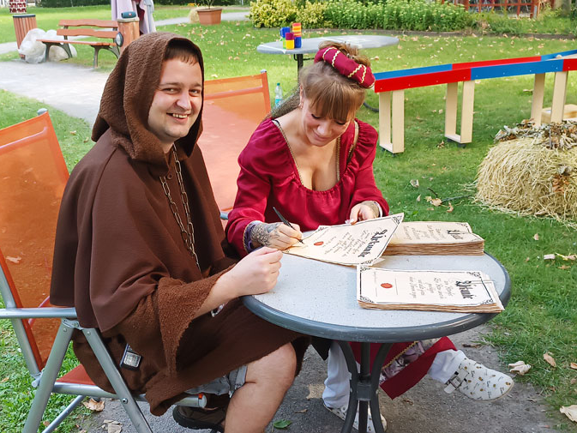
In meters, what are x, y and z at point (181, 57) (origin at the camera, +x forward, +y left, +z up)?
(2.04, 0.35, 0.51)

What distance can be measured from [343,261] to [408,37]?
13.9 metres

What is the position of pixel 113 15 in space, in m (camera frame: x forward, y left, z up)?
(11.11, 3.08, 3.55)

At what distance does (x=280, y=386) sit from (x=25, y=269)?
101cm

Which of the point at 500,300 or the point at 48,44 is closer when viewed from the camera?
the point at 500,300

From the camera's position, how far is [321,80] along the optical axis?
7.63ft

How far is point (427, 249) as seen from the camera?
2.17 metres

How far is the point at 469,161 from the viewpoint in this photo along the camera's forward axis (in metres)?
6.46

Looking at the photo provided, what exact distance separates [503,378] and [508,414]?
0.45 m

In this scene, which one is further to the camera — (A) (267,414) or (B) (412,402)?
(B) (412,402)

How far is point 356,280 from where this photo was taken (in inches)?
76.6

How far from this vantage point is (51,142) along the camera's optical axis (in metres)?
2.53

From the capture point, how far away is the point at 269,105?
3.79 meters

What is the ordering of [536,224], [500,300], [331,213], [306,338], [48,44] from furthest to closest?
[48,44], [536,224], [331,213], [306,338], [500,300]

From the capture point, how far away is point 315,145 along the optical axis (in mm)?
2556

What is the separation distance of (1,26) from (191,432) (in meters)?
22.6

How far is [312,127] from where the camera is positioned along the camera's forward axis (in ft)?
7.97

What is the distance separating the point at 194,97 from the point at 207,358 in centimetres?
87

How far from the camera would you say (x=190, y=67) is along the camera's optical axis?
2068 millimetres

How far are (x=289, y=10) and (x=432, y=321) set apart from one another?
17543 millimetres

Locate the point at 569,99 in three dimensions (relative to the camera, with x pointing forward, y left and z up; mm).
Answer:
(8563, -3791, 1572)

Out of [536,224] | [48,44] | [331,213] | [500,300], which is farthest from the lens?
[48,44]

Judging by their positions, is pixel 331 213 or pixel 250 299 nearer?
pixel 250 299
